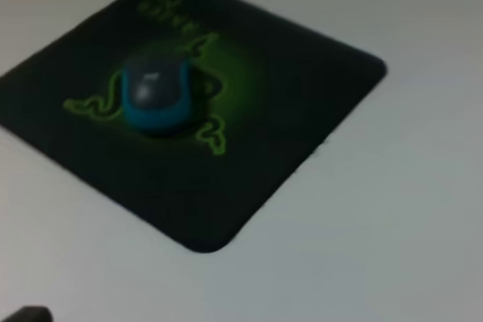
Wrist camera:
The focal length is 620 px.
the mouse est. width - 0.06 metres.
